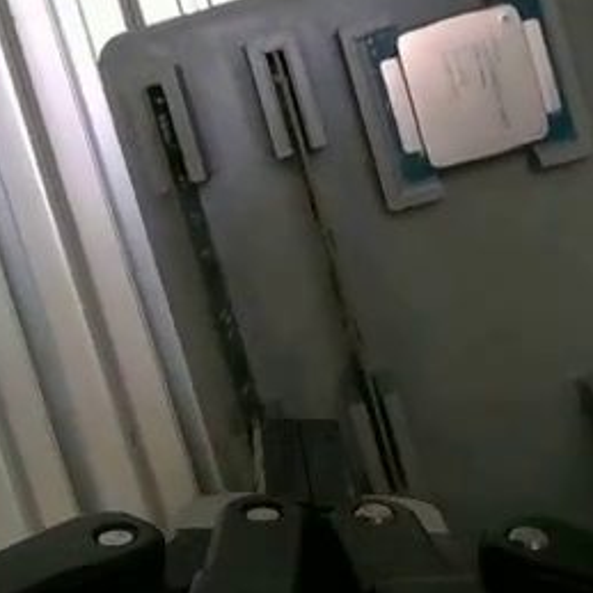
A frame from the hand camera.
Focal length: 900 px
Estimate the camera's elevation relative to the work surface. 28.7 centimetres
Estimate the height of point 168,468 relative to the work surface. 0.0 centimetres
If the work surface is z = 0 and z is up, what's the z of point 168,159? 2.7 centimetres
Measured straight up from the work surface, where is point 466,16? 2.1 centimetres
